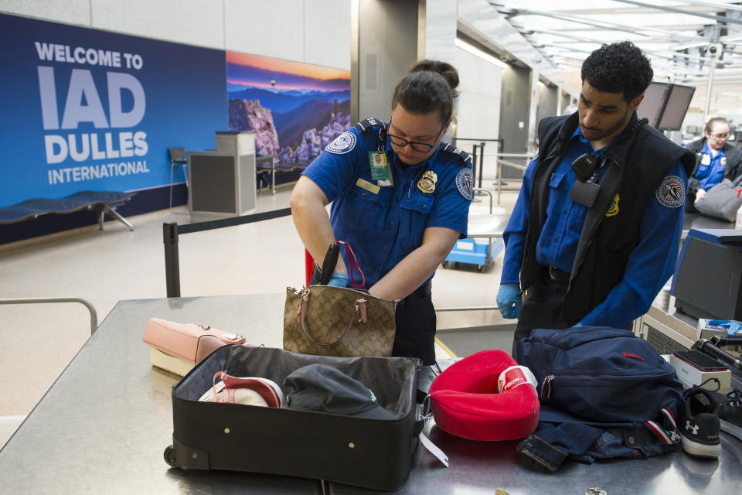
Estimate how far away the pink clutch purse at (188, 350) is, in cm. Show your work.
Edge pixels: (146, 324), (244, 343)
True size across the view ≈ 27.8 cm
Size in the image = √((244 − 146)² + (343 − 324)²) = 100 px
Focal length ≈ 560 px
Depth = focal length × true size / size in the image = 560 × 27.8 / 100 = 155.7 cm
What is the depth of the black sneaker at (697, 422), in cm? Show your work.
Edge pixels: (699, 386), (699, 458)
True size across the view ≈ 15.2 cm
Size in the image = 458 − 386 = 72 px
Depth = focal length × true size / size in the image = 560 × 15.2 / 72 = 118.2 cm
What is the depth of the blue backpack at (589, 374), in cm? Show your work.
Edge pixels: (519, 363), (670, 364)
True size across the view ≈ 33.2 cm
Size in the image = √((670 − 519)² + (364 − 363)²) = 151 px
Depth = focal length × true size / size in the image = 560 × 33.2 / 151 = 123.1 cm
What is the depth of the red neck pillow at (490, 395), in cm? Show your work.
Edge pixels: (428, 393), (537, 393)
True size across the view ≈ 23.3 cm
Size in the image = 537 − 428 = 109 px
Depth = focal length × true size / size in the image = 560 × 23.3 / 109 = 119.7 cm
